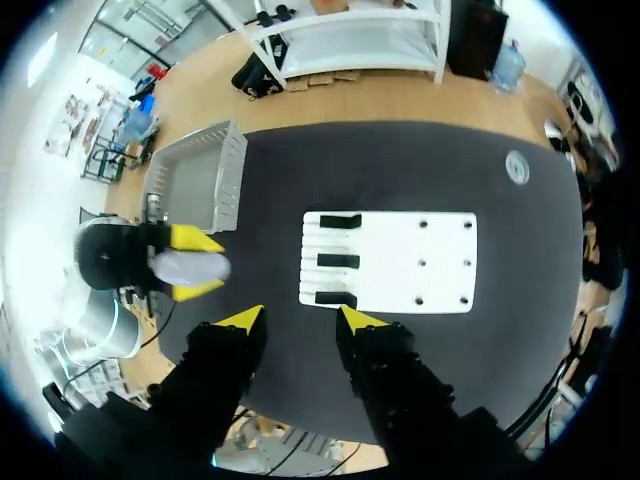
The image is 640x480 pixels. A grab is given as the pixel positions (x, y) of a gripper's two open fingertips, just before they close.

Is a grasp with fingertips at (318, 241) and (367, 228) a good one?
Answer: No

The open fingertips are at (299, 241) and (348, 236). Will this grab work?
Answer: No

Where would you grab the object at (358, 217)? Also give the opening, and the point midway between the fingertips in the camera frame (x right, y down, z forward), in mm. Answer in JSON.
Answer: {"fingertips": [[342, 211], [342, 235]], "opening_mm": 40, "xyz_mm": [56, -16, 334]}

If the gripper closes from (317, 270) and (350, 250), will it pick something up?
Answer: No

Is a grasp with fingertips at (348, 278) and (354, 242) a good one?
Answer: Yes

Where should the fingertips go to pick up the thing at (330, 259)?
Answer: [[339, 273], [341, 248]]

